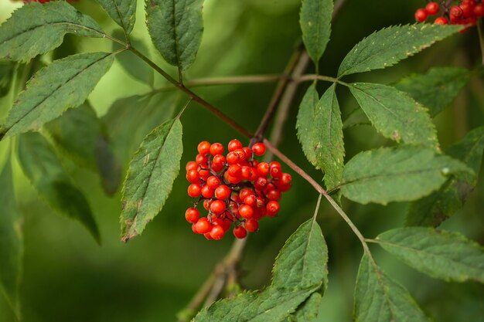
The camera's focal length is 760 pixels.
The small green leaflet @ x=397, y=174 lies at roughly 26 centimetres from the camera.
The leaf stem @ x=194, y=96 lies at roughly 31 centimetres from the camera.
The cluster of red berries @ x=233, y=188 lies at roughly 30 centimetres from the camera.
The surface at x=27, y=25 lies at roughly 30 centimetres from the camera.
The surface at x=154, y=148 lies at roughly 29 centimetres from the camera.
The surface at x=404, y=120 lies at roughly 27 centimetres from the camera.
